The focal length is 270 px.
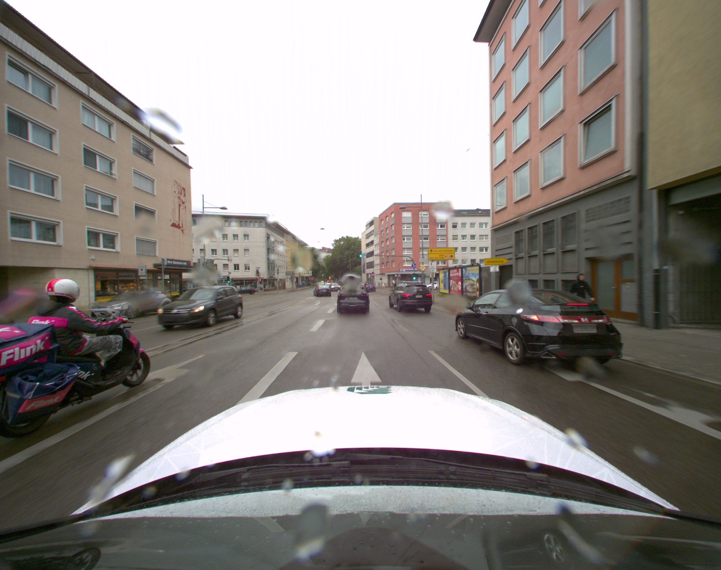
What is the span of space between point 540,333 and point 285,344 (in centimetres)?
582

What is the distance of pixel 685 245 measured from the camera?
7911 millimetres

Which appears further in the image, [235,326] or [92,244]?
[92,244]

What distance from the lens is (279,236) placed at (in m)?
66.3

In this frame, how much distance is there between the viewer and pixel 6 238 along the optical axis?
14272 millimetres

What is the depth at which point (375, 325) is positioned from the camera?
10506 mm

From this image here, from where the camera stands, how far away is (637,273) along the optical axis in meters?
8.54

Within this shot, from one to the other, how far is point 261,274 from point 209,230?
1263cm

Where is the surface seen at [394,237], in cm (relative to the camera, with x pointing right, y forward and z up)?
(656, 6195, 1041)

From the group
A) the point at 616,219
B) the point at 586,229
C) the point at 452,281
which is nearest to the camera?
the point at 616,219

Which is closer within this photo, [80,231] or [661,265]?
[661,265]

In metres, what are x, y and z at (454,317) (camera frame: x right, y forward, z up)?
(4.80, 14.61, -1.82)

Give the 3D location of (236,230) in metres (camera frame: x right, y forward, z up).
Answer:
(-25.71, 53.78, 10.44)

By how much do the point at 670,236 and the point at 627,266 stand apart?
1.59m

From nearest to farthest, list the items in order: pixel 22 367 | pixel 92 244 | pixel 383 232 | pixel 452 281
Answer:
1. pixel 22 367
2. pixel 92 244
3. pixel 452 281
4. pixel 383 232

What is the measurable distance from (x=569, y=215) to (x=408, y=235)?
49785 mm

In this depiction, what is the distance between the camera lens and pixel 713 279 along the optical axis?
793 cm

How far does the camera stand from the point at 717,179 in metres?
6.78

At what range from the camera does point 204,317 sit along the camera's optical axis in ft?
34.9

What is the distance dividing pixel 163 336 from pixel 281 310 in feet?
26.5

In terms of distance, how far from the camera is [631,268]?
30.1 feet

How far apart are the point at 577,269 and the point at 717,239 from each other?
3602mm
